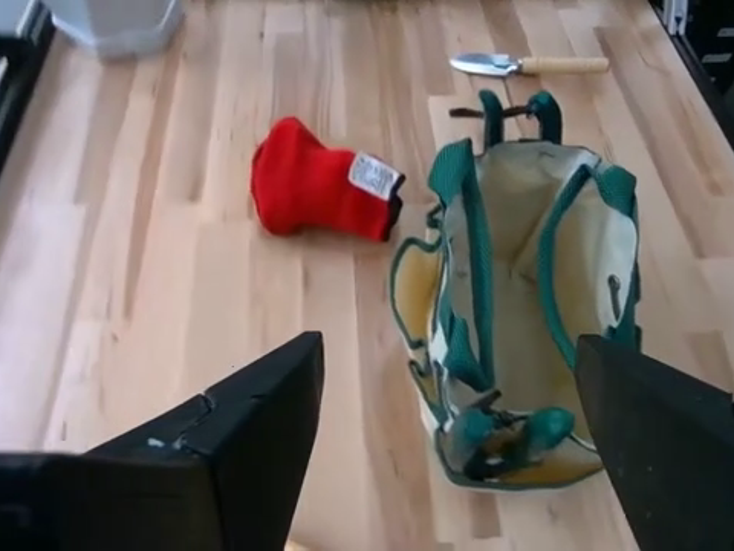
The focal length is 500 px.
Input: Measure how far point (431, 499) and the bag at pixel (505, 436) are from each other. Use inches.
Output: 5.6in.
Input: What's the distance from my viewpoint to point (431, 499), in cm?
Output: 33.6cm.
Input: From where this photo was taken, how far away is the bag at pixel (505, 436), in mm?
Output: 219mm.
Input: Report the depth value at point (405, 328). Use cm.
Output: 28.7cm.
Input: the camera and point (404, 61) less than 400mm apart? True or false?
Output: False.
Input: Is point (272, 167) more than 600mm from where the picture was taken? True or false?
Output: False.
